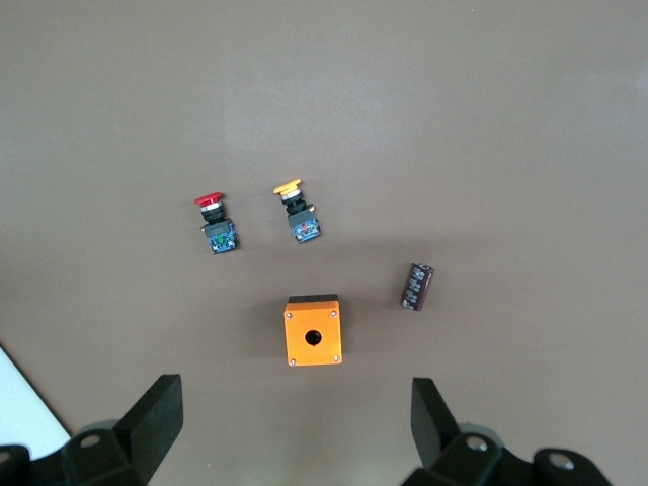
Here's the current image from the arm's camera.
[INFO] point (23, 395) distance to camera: 58.4 cm.
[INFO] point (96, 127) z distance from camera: 52.2 cm.
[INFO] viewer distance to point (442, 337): 57.9 cm.
